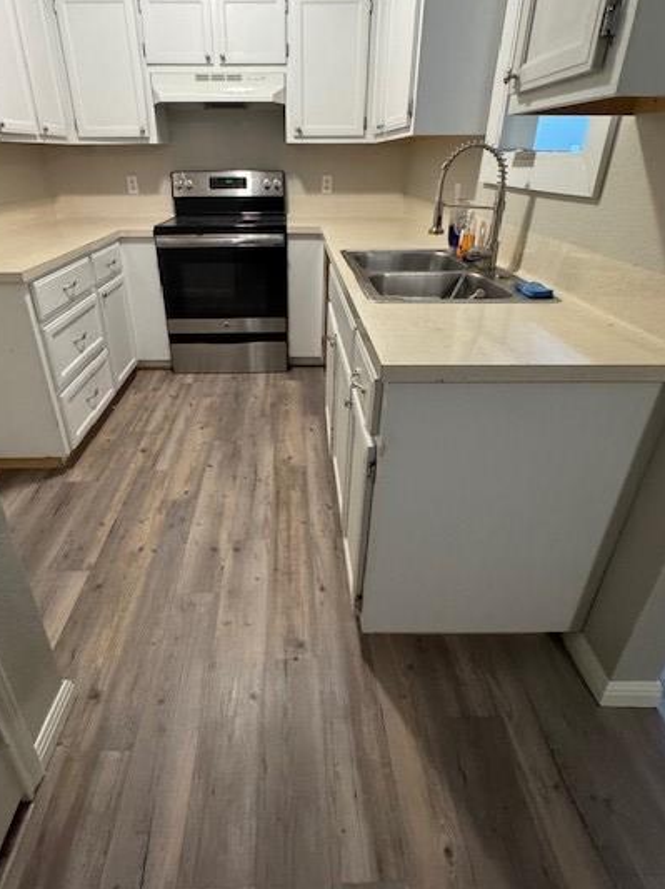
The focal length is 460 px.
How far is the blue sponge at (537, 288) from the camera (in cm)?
137.5
